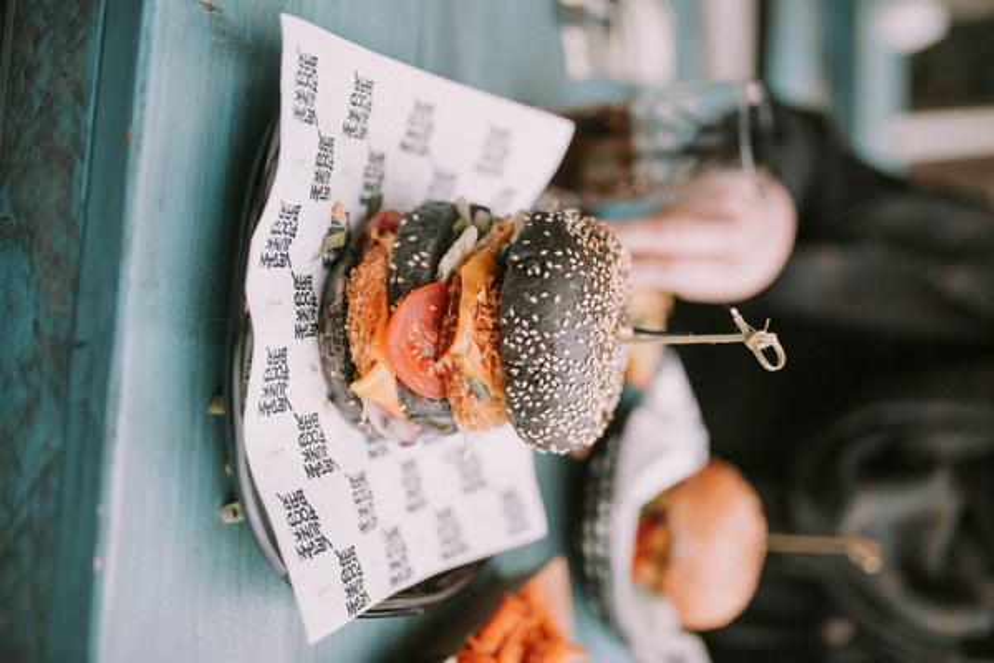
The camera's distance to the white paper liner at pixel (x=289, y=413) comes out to 0.409 m.
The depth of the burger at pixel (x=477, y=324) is 0.396 m.
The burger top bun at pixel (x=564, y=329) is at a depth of 0.384 m.
